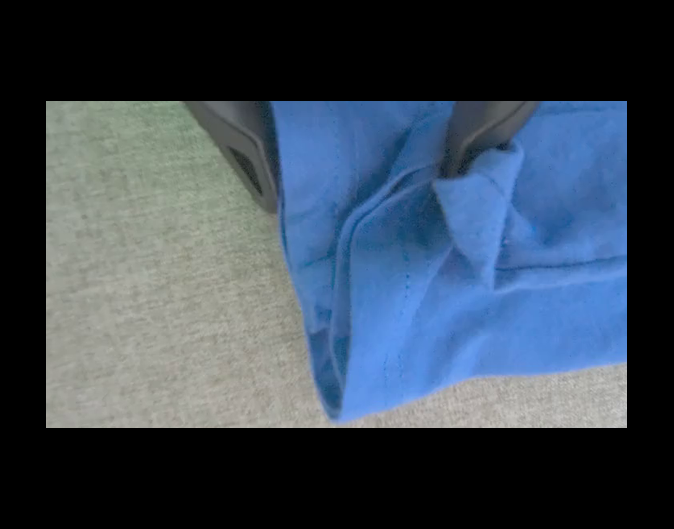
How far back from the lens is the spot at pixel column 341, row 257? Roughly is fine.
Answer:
Roughly 4 inches from the viewpoint.
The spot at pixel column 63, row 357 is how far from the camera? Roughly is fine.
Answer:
About 4 inches from the camera.
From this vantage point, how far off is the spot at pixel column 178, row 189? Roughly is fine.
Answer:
It's about 4 inches away.
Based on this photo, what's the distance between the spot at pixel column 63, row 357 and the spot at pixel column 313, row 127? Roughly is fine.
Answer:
About 3 inches apart.
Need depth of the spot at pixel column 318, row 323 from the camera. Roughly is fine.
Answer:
4 inches, roughly.
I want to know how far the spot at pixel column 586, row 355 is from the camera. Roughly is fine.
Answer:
Close to 4 inches.
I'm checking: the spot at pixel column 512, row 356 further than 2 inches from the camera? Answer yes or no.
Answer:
yes
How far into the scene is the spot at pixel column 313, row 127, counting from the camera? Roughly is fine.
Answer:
Estimated at 3 inches.
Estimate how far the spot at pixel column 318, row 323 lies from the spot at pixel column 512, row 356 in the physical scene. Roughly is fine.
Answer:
Around 2 inches, point to point.
